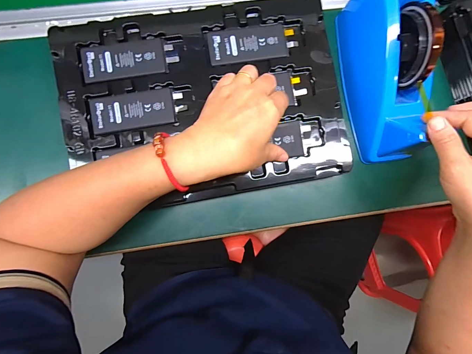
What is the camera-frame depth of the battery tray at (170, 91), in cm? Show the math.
Edge pixels: (60, 122), (337, 79)
Physical size across the line of sight ≈ 34.0 cm
Size in pixels = √((337 − 60)² + (122 − 79)²) = 280 px
Focal length ≈ 270 px
Distance = focal length × physical size / size in pixels = 270 × 34.0 / 280 = 32.8 cm
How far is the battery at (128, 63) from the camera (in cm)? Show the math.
Edge pixels: (81, 66), (164, 54)
Physical size across the line of sight ≈ 10.1 cm
Size in pixels = √((164 − 81)² + (66 − 54)²) = 84 px
Distance = focal length × physical size / size in pixels = 270 × 10.1 / 84 = 32.5 cm
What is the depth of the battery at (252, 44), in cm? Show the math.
Edge pixels: (208, 50), (286, 39)
Physical size across the line of sight ≈ 9.7 cm
Size in pixels = √((286 − 208)² + (50 − 39)²) = 79 px
Distance = focal length × physical size / size in pixels = 270 × 9.7 / 79 = 33.2 cm
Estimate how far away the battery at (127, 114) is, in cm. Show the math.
Edge pixels: (90, 118), (174, 104)
Physical size across the line of sight ≈ 10.0 cm
Size in pixels = √((174 − 90)² + (118 − 104)²) = 85 px
Distance = focal length × physical size / size in pixels = 270 × 10.0 / 85 = 31.8 cm
